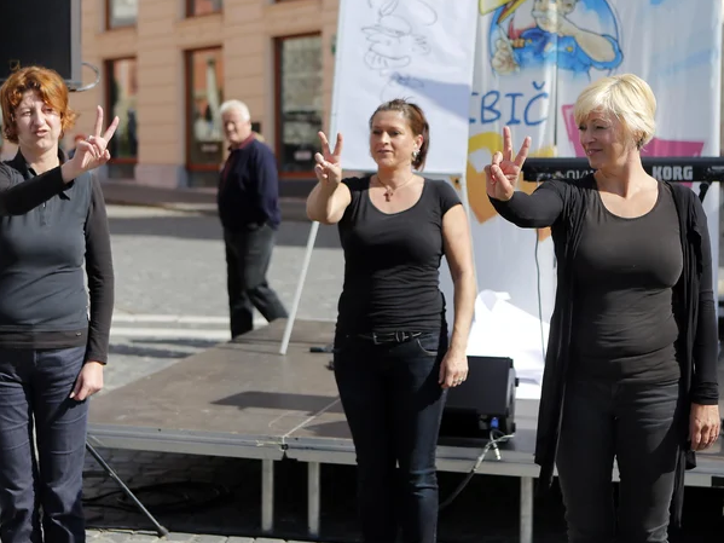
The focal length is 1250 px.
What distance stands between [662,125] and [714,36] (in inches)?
20.7

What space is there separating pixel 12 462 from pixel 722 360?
4.49 m

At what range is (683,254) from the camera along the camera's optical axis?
3283 mm

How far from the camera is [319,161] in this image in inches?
151

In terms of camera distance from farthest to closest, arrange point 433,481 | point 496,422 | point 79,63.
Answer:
point 79,63, point 496,422, point 433,481

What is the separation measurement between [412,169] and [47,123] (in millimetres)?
1244

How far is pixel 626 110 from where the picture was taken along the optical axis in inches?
125

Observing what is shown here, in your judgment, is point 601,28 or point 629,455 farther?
point 601,28

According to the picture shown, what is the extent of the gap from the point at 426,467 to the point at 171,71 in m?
27.5

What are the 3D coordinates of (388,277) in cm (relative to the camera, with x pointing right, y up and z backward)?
(9, -2, -399)

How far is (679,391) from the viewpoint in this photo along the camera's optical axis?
3293mm

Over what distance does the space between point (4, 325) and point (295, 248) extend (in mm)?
13652

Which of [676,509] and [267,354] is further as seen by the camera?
[267,354]

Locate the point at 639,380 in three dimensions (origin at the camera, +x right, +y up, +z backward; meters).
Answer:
(0.72, -0.28, -3.25)

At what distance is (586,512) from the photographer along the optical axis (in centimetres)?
334

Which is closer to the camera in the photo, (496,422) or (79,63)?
(496,422)

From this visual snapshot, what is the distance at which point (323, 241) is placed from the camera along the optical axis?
18.3 meters

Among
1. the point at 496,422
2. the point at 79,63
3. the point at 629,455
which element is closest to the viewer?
the point at 629,455

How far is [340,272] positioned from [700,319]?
10795 mm

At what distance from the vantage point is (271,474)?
4988mm

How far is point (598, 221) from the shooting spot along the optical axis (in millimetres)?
3257

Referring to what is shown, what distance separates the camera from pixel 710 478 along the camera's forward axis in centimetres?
459

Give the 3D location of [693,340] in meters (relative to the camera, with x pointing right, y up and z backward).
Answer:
(0.88, -0.18, -3.30)
